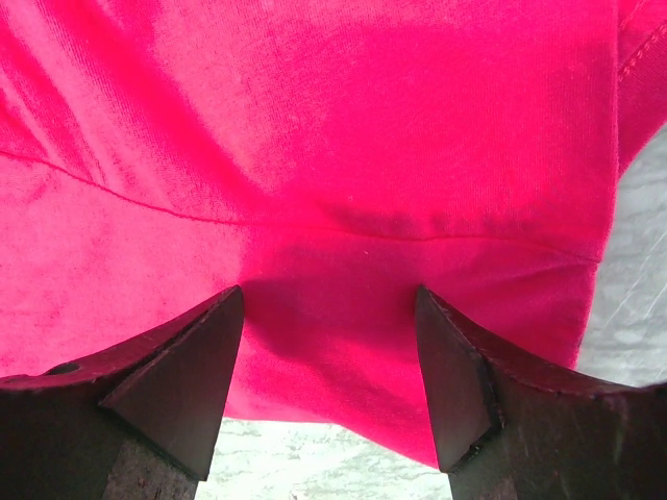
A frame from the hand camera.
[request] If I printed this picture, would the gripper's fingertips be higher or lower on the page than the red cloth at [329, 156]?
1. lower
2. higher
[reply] 1
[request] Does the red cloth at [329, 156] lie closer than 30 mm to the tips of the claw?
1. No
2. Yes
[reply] 1
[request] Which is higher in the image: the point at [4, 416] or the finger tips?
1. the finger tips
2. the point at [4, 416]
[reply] 1
